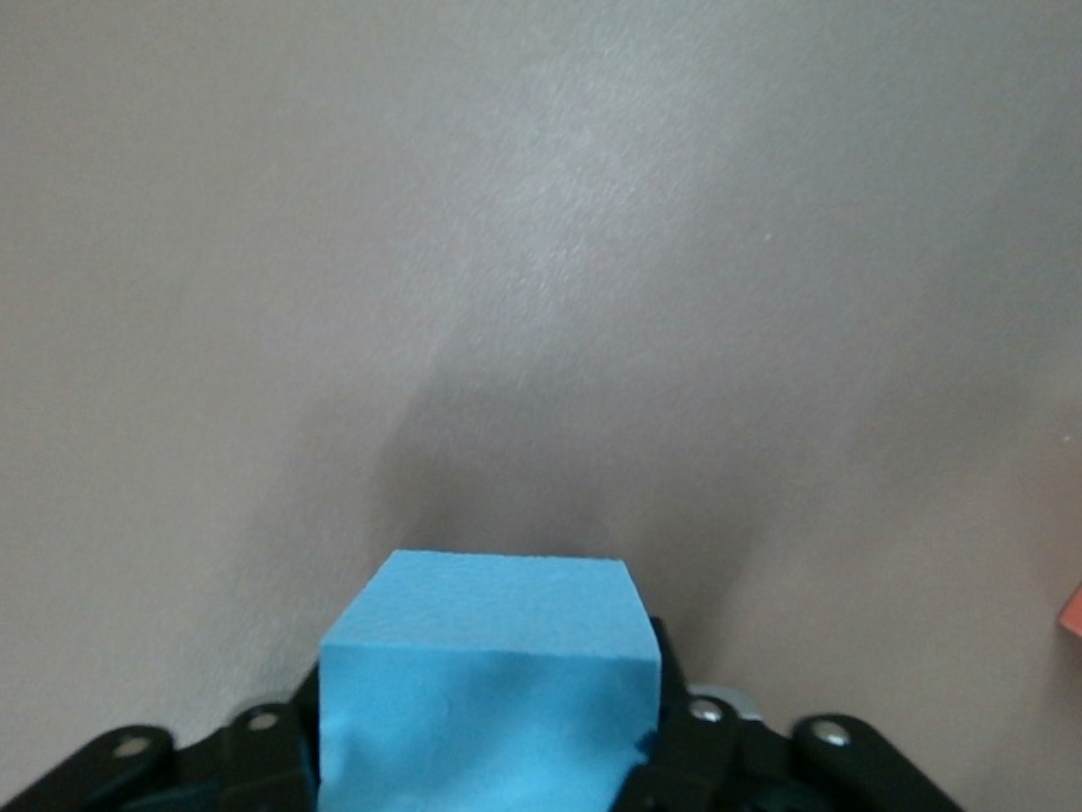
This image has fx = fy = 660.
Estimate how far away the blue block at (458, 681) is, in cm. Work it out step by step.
Actual span ≈ 5.8 cm
Opposite edges: (320, 681), (658, 681)
Apparent span = 658 - 320 = 338 px
Distance = focal length × actual span / apparent span = 660 × 5.8 / 338 = 11.3 cm
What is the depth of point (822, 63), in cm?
16.2
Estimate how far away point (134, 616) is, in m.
0.169
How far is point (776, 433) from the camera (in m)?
0.167
